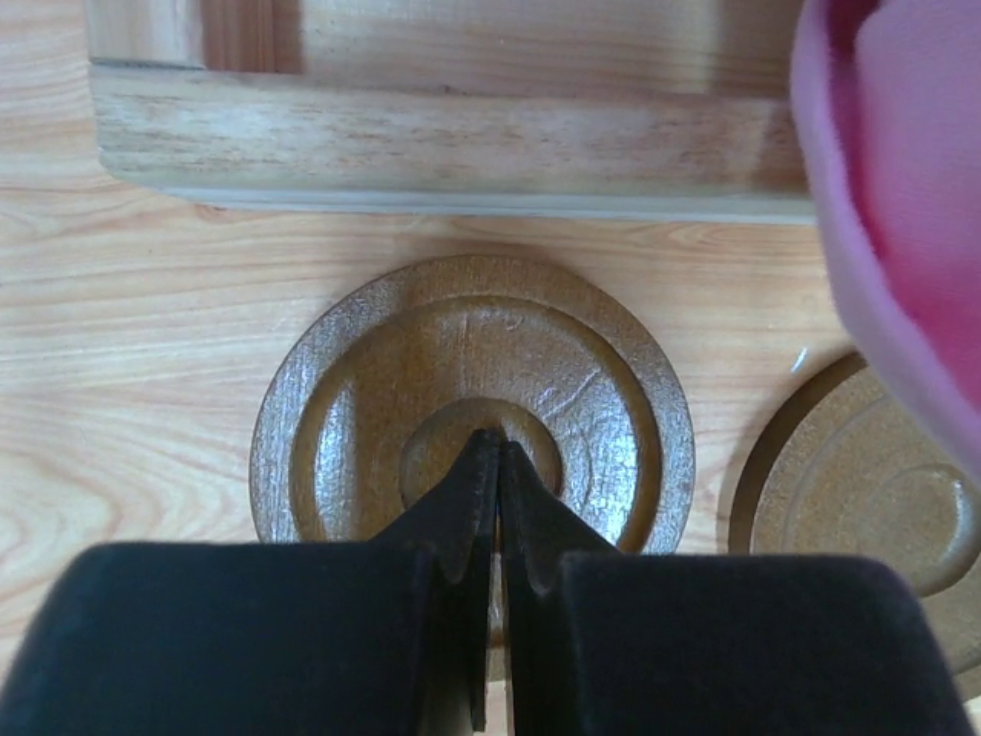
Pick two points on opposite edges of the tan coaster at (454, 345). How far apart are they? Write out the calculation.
True size: about 10.2 cm
Opposite edges: (268, 395), (686, 407)
Apparent size = sqrt((686 - 268)^2 + (407 - 395)^2) = 418 px
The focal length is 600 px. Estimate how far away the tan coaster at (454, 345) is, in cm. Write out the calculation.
Distance = focal length * true size / apparent size = 600 * 10.2 / 418 = 14.6 cm
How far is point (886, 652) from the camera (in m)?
0.030
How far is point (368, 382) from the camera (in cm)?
14.4
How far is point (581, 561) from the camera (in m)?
0.033
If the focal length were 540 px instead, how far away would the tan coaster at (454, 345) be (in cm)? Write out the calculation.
Distance = focal length * true size / apparent size = 540 * 10.2 / 418 = 13.2 cm
